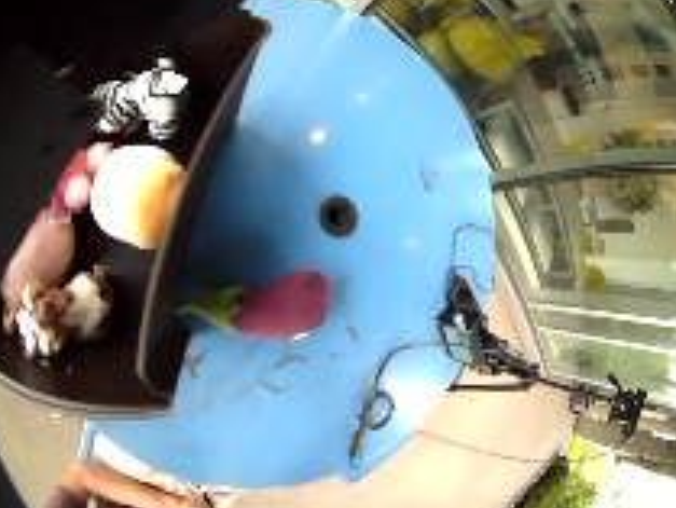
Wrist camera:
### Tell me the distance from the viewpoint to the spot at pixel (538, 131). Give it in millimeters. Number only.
1045

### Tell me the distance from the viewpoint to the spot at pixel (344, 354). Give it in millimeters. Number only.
416

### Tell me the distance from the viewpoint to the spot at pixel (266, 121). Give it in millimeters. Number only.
374

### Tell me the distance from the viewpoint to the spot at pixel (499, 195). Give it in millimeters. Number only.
1474

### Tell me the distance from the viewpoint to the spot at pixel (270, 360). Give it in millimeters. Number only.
356

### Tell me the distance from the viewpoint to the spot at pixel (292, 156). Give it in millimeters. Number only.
392

